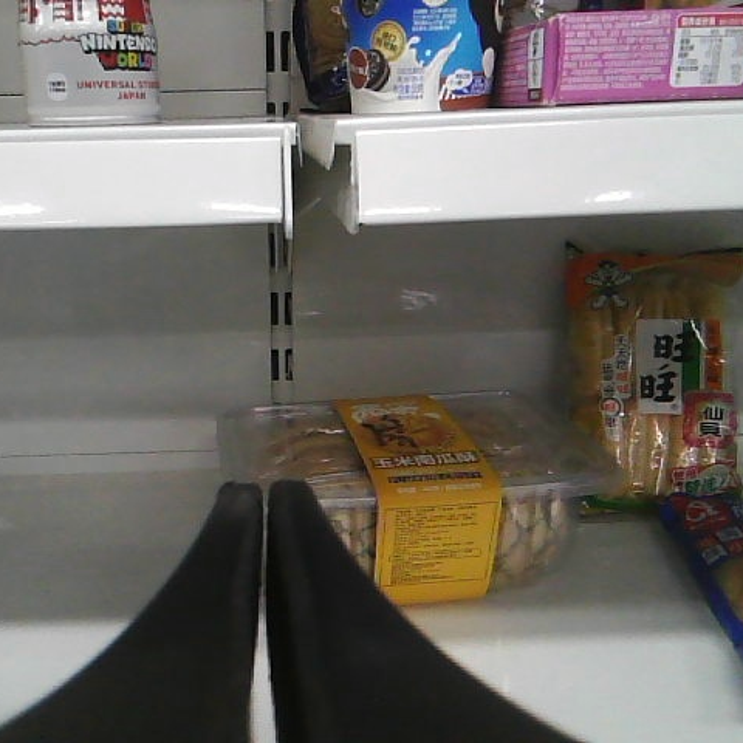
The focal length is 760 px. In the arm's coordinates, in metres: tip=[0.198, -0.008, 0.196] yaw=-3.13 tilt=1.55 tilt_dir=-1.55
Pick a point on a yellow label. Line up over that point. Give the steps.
Yellow label: pixel (418, 496)
Spot straight below the gripper: below the picture
Gap right in the picture ≈ 0.085 m
Gap up in the picture ≈ 0.269 m
Picture right, in the arm's axes = (cos(yaw), sin(yaw)) = (cos(-3.13), sin(-3.13)) = (-1.000, -0.012)
Picture up, in the arm's axes = (-sin(yaw), cos(yaw)) = (0.012, -1.000)
Move = gap right × picture right + gap up × picture up = 0.085 × (-1.000, -0.012) + 0.269 × (0.012, -1.000) = (-0.082, -0.270) m
Target = tip + move = (0.198, -0.008) + (-0.082, -0.270) = (0.116, -0.278) m
Distance to move = √((-0.082)² + (-0.270)²) = 0.282 m
Already lined up (within 0.02 m)? 0.282 ≥ 0.02, so no
